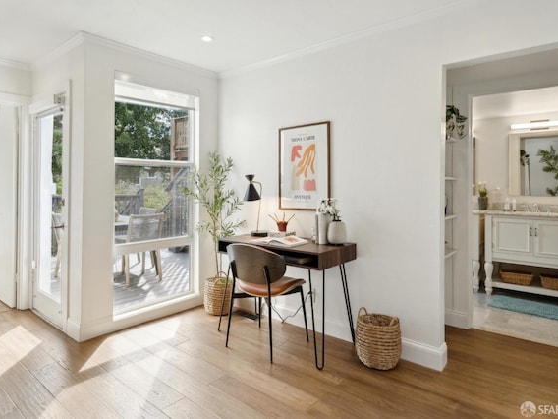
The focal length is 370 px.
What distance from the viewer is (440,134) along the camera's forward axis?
259 cm

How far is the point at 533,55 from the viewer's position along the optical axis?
9.13 ft

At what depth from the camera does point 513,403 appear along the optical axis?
2.22 m

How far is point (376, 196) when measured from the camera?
2911mm

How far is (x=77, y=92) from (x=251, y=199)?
1.68 m

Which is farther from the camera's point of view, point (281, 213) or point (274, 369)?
point (281, 213)

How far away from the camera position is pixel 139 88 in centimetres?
341

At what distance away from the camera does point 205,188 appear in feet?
12.8

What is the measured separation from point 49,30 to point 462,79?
349cm

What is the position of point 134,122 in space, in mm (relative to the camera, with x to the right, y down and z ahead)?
(-1348, -808, 3438)

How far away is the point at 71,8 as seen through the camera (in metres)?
2.51

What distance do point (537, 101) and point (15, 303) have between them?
5.95 m

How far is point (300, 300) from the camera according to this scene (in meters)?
3.42

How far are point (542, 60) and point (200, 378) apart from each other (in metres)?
3.43

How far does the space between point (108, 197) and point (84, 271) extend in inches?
25.4

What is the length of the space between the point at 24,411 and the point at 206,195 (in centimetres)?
236

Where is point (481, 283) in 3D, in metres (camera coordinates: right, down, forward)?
(2.62, 0.96, 4.86)

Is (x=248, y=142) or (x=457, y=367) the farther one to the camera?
(x=248, y=142)

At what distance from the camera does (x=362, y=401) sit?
87.2 inches

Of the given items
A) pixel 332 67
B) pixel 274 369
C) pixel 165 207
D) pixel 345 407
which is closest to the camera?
pixel 345 407

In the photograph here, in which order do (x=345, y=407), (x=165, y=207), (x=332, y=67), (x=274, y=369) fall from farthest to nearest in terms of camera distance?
(x=165, y=207)
(x=332, y=67)
(x=274, y=369)
(x=345, y=407)

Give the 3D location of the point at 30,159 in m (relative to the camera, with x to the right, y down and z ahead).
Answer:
(-2.47, -0.49, 3.66)

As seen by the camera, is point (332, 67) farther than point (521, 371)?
Yes
